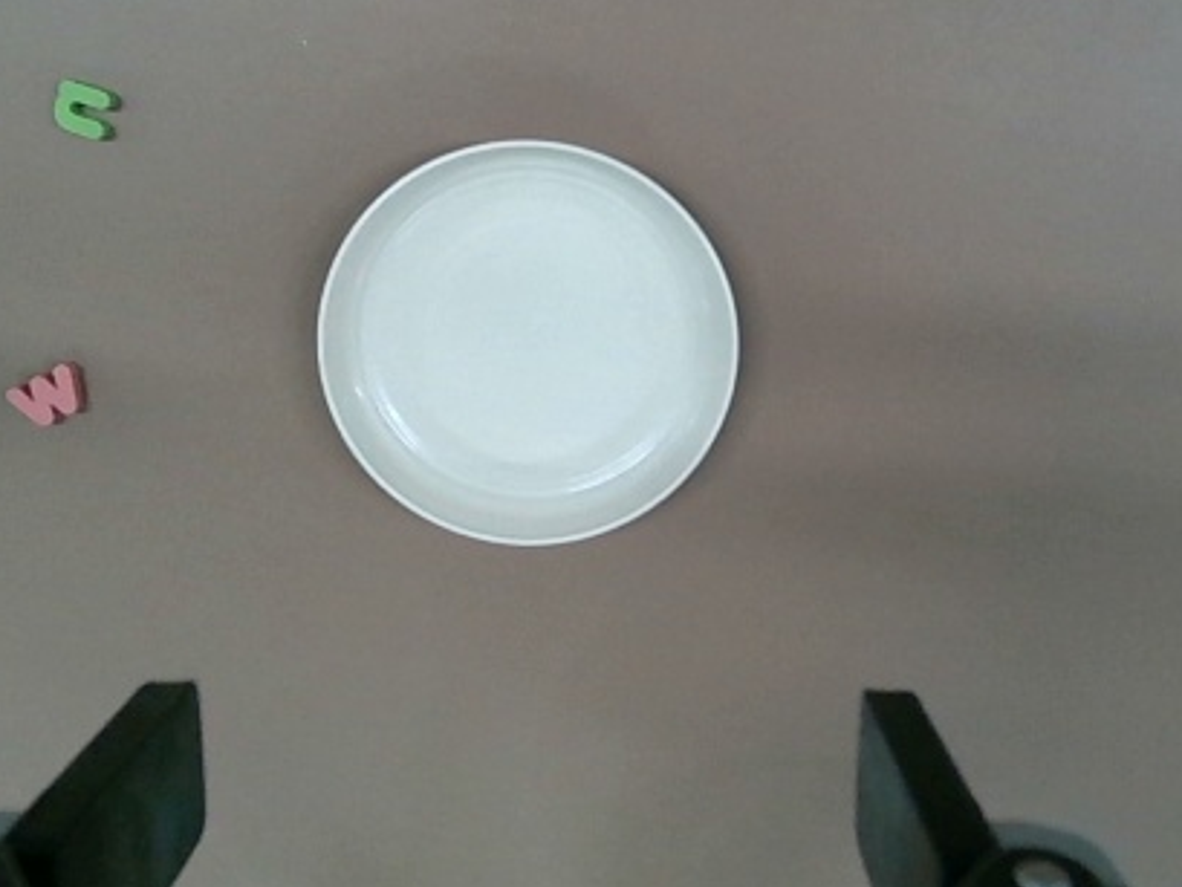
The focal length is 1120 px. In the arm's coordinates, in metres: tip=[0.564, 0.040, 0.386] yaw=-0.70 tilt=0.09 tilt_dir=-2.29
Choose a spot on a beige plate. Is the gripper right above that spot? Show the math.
Beige plate: at (533, 345)
Going straight down, the gripper lands at: (584, 268)
Gap right in the picture ≈ -0.026 m
Gap up in the picture ≈ -0.039 m
Picture right, in the arm's axes = (cos(yaw), sin(yaw)) = (cos(-0.70), sin(-0.70)) = (0.765, -0.644)
Picture up, in the arm's axes = (-sin(yaw), cos(yaw)) = (0.644, 0.765)
Move = gap right × picture right + gap up × picture up = -0.026 × (0.765, -0.644) + (-0.039) × (0.644, 0.765) = (-0.045, -0.013) m
New position = tip + move = (0.564, 0.040) + (-0.045, -0.013) = (0.519, 0.027) m
Distance to move = √((-0.045)² + (-0.013)²) = 0.047 m
Lined up (within 0.02 m)? 0.047 ≥ 0.02, so no
